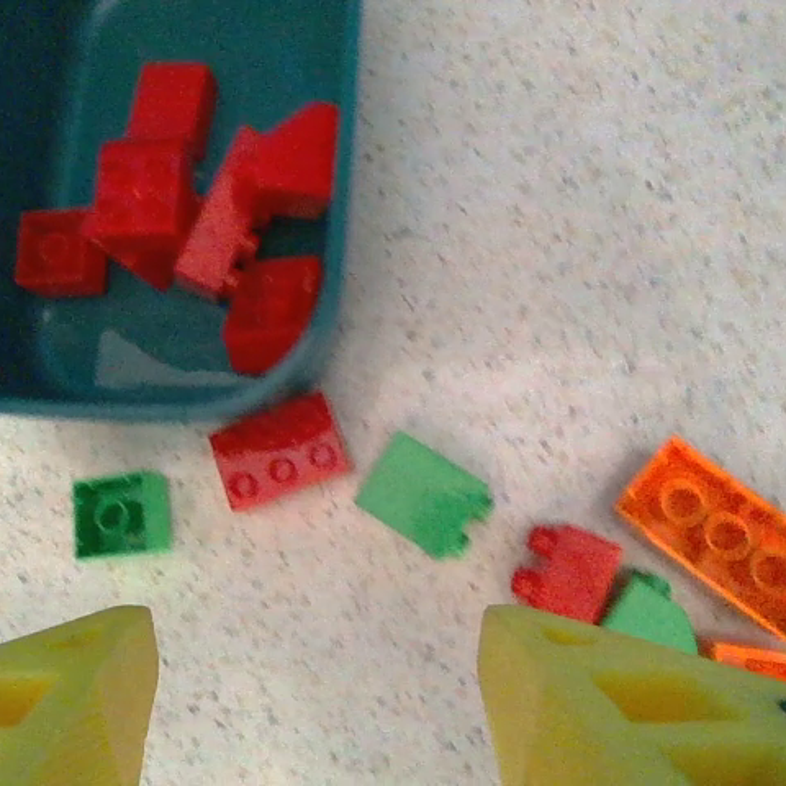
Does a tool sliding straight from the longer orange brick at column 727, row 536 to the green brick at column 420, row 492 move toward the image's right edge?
No.
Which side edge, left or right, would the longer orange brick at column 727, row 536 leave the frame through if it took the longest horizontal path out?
Left.
